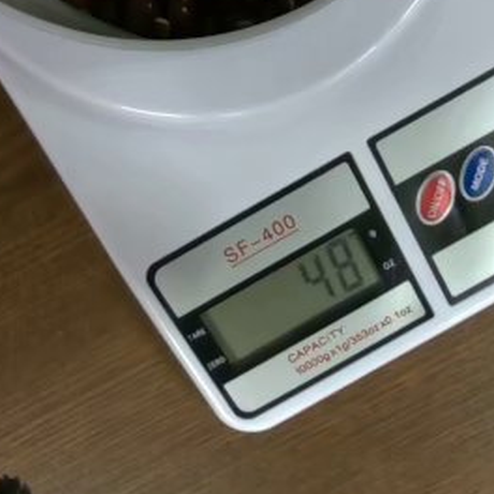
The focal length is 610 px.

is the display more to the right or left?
right
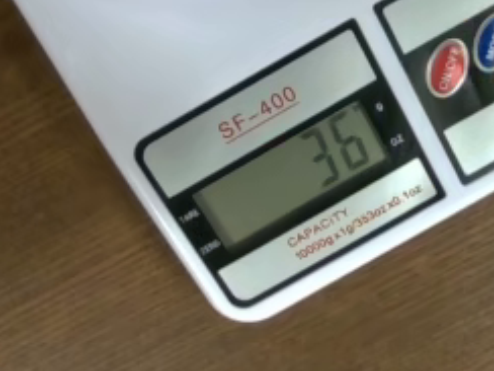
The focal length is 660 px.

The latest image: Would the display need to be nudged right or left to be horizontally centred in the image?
left
